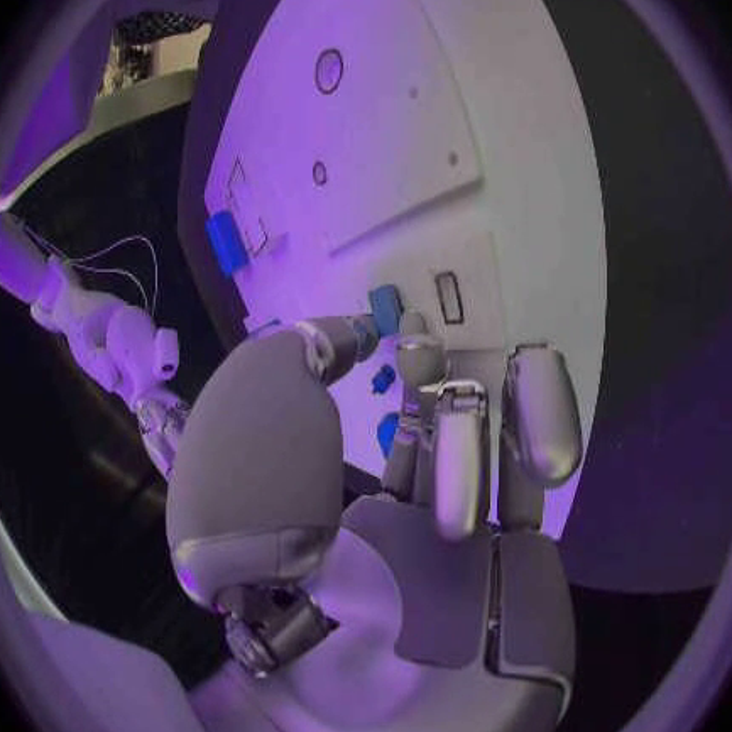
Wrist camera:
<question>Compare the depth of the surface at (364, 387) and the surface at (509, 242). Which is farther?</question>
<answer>the surface at (364, 387)</answer>
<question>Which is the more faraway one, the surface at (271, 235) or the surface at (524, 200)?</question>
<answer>the surface at (271, 235)</answer>
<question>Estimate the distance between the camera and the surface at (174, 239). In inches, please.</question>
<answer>16.5 inches</answer>
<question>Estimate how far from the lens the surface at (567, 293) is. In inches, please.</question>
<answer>3.0 inches</answer>
